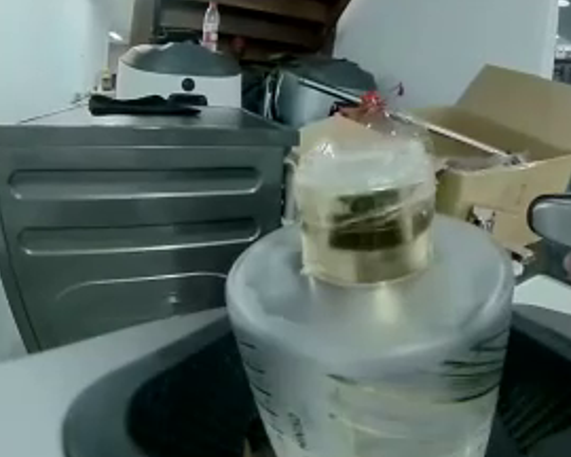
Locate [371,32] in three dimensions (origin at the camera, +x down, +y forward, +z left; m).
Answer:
(-1.284, 1.789, -0.513)

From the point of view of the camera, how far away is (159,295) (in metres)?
0.611

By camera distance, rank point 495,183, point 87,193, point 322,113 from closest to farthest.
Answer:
point 87,193, point 495,183, point 322,113

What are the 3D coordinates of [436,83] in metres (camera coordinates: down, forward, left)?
(-0.714, 1.348, -0.734)

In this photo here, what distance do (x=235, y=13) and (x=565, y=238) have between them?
8.121ft

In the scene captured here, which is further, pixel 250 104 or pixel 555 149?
pixel 250 104

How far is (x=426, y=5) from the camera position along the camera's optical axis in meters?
1.297

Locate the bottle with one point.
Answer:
(369,350)

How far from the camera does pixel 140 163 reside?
0.513 metres

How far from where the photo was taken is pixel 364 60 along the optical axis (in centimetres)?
190.8

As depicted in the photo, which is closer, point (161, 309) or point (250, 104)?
point (161, 309)

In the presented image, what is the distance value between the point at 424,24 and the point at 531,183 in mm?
1221

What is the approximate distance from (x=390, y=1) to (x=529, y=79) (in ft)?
3.795

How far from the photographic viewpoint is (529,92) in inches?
33.22

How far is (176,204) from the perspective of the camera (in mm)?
555

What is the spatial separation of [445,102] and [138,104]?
1.303m

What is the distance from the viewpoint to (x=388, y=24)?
5.295 ft

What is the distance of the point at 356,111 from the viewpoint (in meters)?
0.943
